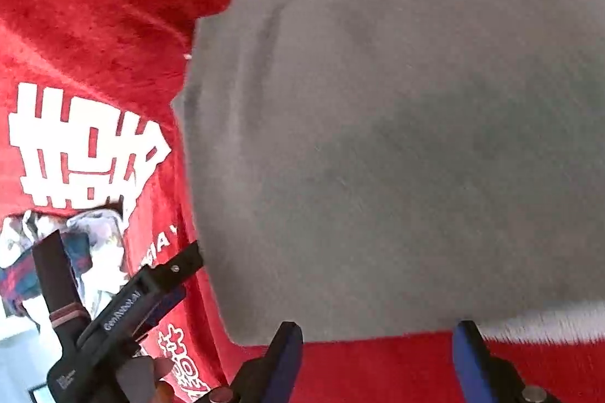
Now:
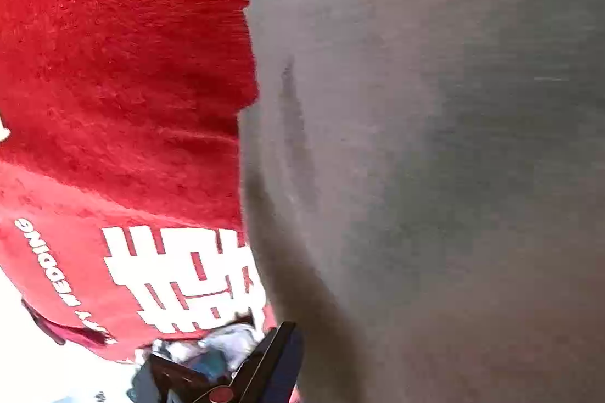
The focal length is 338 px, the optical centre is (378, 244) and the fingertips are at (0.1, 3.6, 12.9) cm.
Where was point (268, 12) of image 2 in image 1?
out of view
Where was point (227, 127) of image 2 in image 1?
[181, 23]
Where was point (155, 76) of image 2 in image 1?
out of view
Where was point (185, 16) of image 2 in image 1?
out of view
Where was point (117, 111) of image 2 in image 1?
out of view
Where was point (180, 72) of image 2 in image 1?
out of view
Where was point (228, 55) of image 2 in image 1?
out of view
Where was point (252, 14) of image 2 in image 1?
out of view
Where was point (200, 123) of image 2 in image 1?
[161, 12]
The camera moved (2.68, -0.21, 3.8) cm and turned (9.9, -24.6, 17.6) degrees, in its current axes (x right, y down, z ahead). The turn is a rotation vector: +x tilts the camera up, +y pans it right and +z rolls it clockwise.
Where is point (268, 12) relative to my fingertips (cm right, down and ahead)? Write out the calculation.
In image 1: out of view, so can't triangulate
Depth by eye ≈ 16.3 cm
Right of the camera ≈ -6.7 cm
Down from the camera ≈ -14.2 cm
From the fingertips = (right, down, depth) - fingertips = (-6.7, -14.2, 16.3) - (0.1, 3.6, 12.9) = (-6.8, -17.8, 3.4) cm
Is that point where the fingertips would close? no
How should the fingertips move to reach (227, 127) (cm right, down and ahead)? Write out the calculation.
In image 1: (181, 23)
Lens distortion: too large to triangulate
Depth by eye ≈ 27.0 cm
Right of the camera ≈ -13.6 cm
Down from the camera ≈ -10.6 cm
From the fingertips = (right, down, depth) - fingertips = (-13.6, -10.6, 27.0) - (0.1, 3.6, 12.9) = (-13.7, -14.2, 14.1) cm
Is that point where the fingertips would close? no
